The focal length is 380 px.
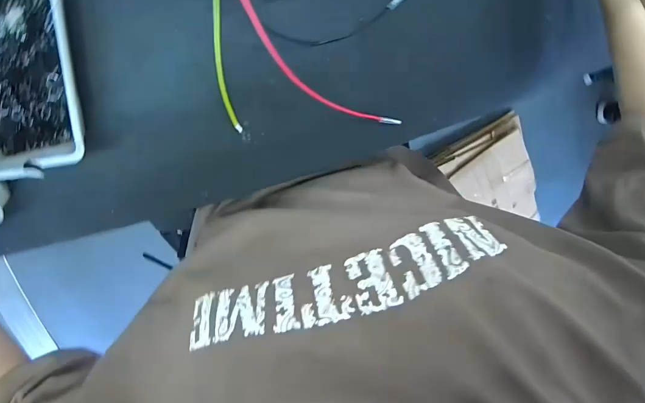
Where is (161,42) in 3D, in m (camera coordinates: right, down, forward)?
(-0.148, -0.146, 0.301)

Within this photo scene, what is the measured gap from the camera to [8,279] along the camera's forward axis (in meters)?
1.010

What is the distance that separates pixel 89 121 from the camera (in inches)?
12.25

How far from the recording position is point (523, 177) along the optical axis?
3.995 ft

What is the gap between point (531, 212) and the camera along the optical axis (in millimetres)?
1281

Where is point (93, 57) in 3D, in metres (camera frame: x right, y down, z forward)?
(-0.216, -0.132, 0.289)

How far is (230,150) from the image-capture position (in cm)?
35.9

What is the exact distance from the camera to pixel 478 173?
1.186 metres

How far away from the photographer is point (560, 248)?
22.9 centimetres

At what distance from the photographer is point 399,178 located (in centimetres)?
39.5

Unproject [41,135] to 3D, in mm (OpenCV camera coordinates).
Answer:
(-278, -56, 292)

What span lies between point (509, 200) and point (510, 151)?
175 millimetres

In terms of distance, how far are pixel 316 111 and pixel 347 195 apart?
90mm

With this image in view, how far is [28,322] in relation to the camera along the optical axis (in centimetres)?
111.5
